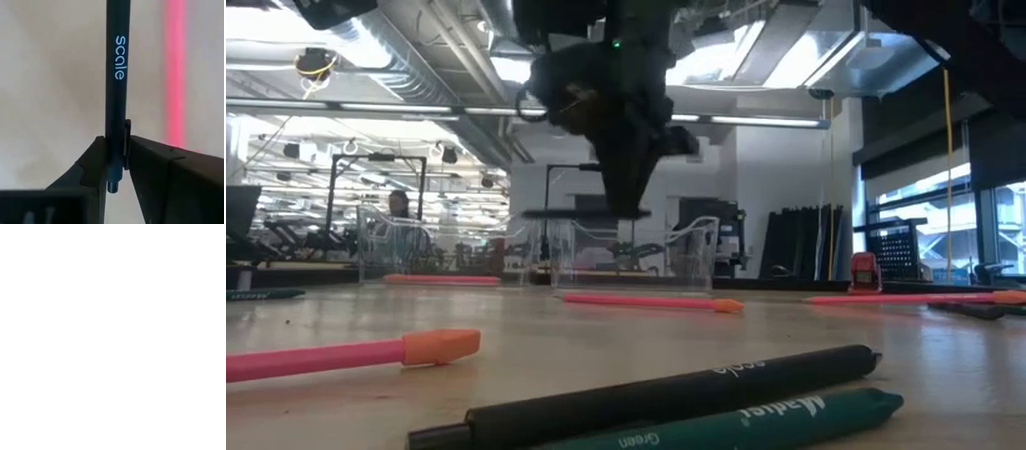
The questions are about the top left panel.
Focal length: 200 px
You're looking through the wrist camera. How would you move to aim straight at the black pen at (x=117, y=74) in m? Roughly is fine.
The move is 0.00 m to the left and 0.04 m up.

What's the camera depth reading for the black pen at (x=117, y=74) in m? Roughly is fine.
It's about 0.09 m away.

